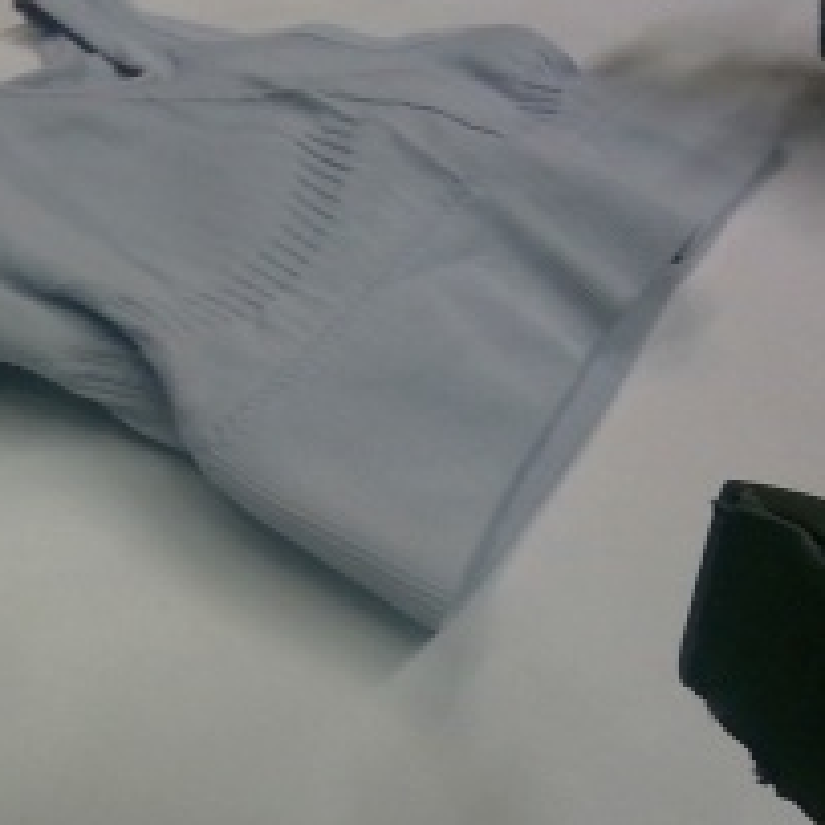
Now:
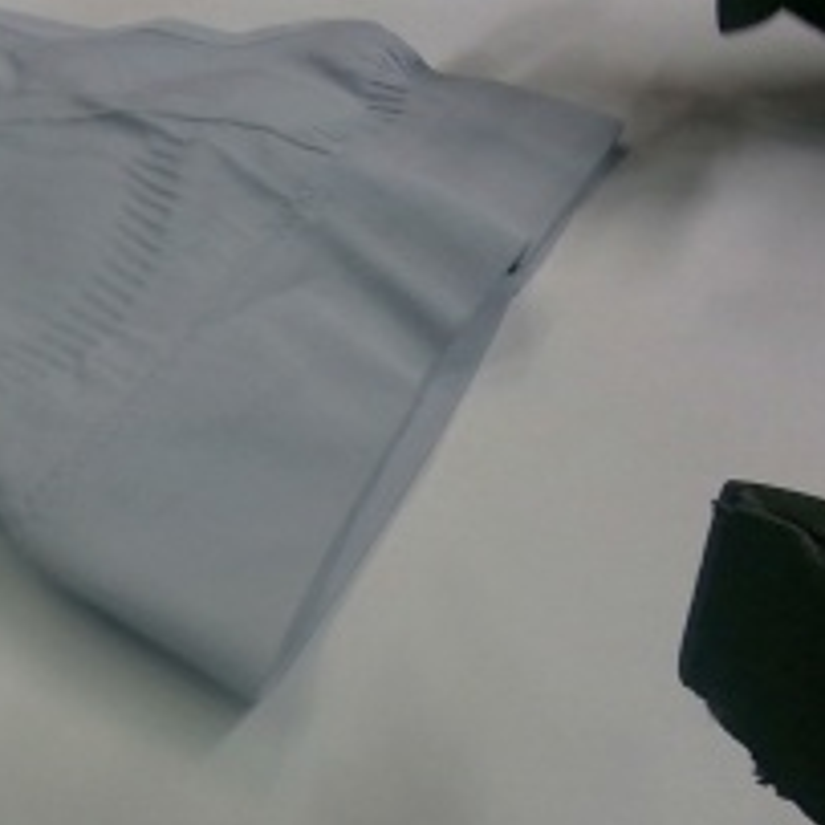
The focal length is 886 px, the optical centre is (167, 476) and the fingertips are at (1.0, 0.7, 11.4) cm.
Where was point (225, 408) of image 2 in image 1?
[398, 364]
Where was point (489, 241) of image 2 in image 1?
[656, 227]
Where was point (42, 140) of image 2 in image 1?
[217, 115]
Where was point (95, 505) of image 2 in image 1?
[280, 438]
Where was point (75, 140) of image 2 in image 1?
[248, 116]
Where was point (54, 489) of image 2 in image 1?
[242, 421]
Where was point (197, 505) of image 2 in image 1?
[374, 449]
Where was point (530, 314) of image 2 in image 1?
[695, 299]
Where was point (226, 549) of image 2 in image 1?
[404, 491]
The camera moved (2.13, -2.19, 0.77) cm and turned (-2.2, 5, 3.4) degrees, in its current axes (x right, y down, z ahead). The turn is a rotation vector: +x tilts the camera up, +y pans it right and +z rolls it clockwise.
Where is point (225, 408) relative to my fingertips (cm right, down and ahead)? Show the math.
Match in image 1: (398, 364)
Lens distortion: small
With the camera's turn undone = (398, 364) rotated by (2.2, -5, -3.4) degrees = (310, 321)
Disparity in y = 321 - 408 = -87 px
Pixels from centre = 321 - 476 = -155 px
Depth = (focal length * move down - pixels from centre * move ahead) / disparity = (886 * (-2.19) - (-155) * 0.77) / (-87) = (-1940.34 - (-119.35)) / (-87) = -1820.99 / (-87) = 20.9 cm
Right of the camera = (x - centre x) * depth / focal length = (225 - 167) * 20.9 / 886 = 1.4 cm
Down from the camera = (y - centre y) * depth / focal length = (408 - 476) * 20.9 / 886 = -1.6 cm
From the fingertips = (right, down, depth) - fingertips = (1.4, -1.6, 20.9) - (1.0, 0.7, 11.4) = (0.4, -2.3, 9.5) cm
Between the fingers? no
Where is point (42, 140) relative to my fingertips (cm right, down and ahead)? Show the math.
Match in image 1: (217, 115)
Lens distortion: small
With the camera's turn undone = (217, 115) rotated by (2.2, -5, -3.4) degrees = (117, 75)
Disparity in x = 117 - 42 = 75 px
Pixels from centre = 117 - 167 = -50 px
Depth = (focal length * move right - pixels from centre * move ahead) / disparity = (886 * 2.13 - (-50) * 0.77) / 75 = (1887.18 - (-38.5)) / 75 = 1925.68 / 75 = 25.7 cm
Right of the camera = (x - centre x) * depth / focal length = (42 - 167) * 25.7 / 886 = -3.6 cm
Down from the camera = (y - centre y) * depth / focal length = (140 - 476) * 25.7 / 886 = -9.7 cm
From the fingertips = (right, down, depth) - fingertips = (-3.6, -9.7, 25.7) - (1.0, 0.7, 11.4) = (-4.6, -10.4, 14.3) cm
Between the fingers? no
